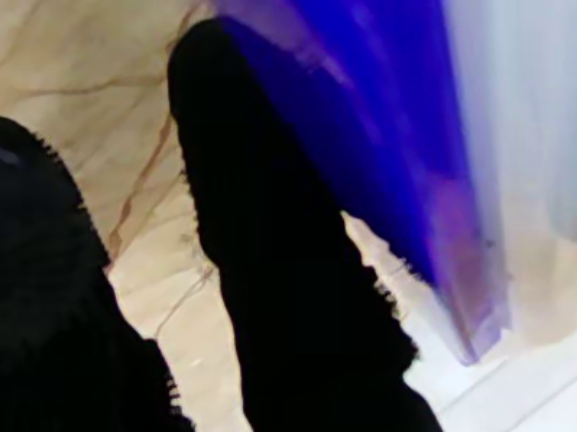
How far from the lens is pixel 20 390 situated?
0.232 ft

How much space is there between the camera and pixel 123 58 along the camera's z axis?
0.467 feet

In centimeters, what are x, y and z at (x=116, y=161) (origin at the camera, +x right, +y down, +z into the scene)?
(-3.7, -1.2, 16.5)

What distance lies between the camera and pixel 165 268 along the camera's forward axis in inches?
8.56

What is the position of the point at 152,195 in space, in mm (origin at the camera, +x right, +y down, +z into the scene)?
(-33, -5, 185)

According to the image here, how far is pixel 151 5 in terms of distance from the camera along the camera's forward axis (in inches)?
5.33

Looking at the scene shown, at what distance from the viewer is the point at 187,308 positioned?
0.246 meters

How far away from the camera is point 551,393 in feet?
1.371

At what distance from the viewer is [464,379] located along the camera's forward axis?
42.7 centimetres

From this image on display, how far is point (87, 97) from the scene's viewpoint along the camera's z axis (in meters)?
0.144

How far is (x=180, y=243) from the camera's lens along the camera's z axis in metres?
0.211
